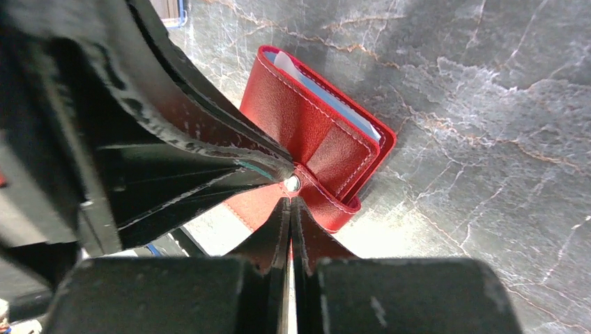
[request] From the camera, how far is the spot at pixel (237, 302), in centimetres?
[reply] 3.2 cm
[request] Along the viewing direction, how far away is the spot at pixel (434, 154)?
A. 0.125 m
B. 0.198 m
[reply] A
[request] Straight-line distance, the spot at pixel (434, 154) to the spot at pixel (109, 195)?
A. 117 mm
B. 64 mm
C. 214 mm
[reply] A
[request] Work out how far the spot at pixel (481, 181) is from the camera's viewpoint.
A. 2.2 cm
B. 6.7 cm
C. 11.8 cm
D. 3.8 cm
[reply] C
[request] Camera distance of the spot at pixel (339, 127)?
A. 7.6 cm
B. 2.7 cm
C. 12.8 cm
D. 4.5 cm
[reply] C
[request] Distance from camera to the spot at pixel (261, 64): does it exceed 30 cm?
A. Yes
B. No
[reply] B
